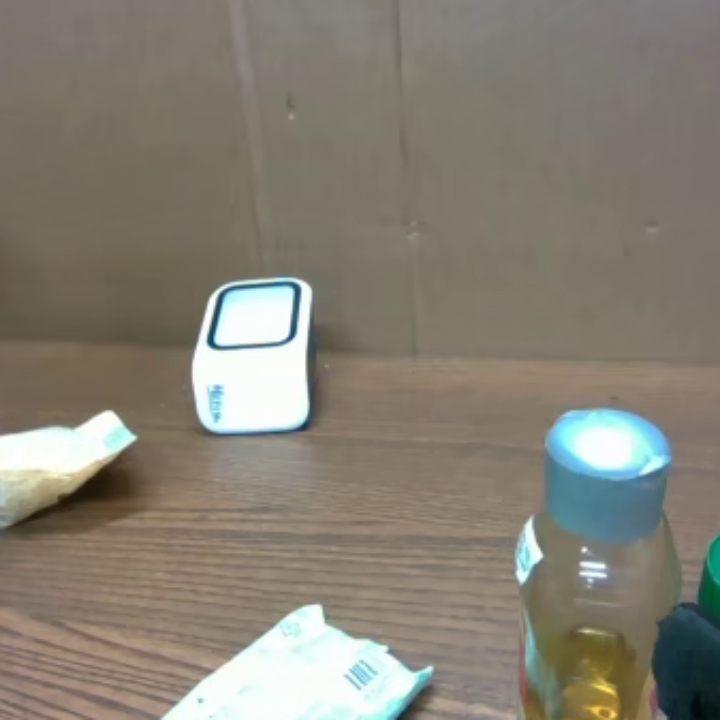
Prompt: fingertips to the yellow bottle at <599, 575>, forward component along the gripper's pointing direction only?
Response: 7.1 cm.

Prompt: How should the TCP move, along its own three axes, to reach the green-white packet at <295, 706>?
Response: Left by 1.3 cm, down by 16.5 cm, forward by 12.8 cm.

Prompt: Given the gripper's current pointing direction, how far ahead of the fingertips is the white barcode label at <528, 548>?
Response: 8.6 cm.

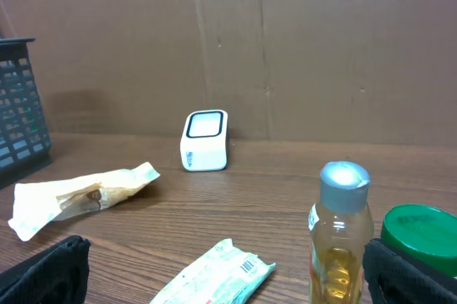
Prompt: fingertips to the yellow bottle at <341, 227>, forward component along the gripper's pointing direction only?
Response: 7.1 cm.

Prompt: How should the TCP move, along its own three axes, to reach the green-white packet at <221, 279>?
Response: Left by 1.3 cm, down by 16.4 cm, forward by 12.8 cm.

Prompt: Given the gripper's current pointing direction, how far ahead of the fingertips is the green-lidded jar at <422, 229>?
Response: 11.3 cm.

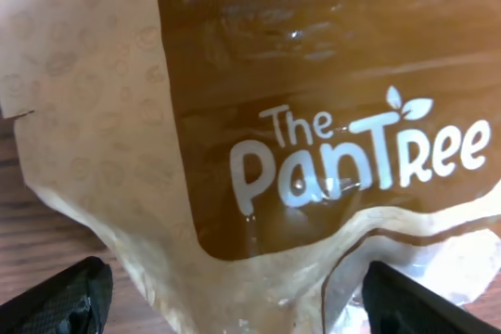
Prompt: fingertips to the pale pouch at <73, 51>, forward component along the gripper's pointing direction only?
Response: 0.9 cm.

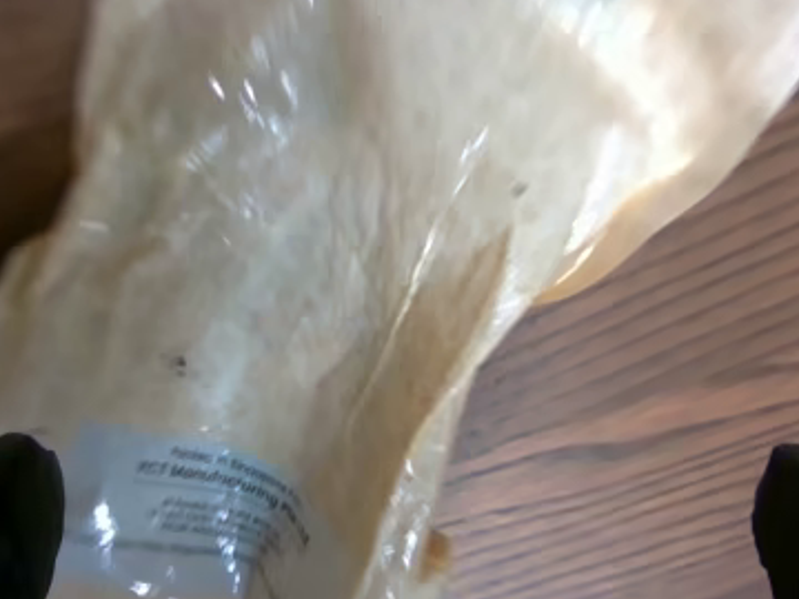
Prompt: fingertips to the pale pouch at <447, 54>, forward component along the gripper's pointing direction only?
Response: 7.8 cm.

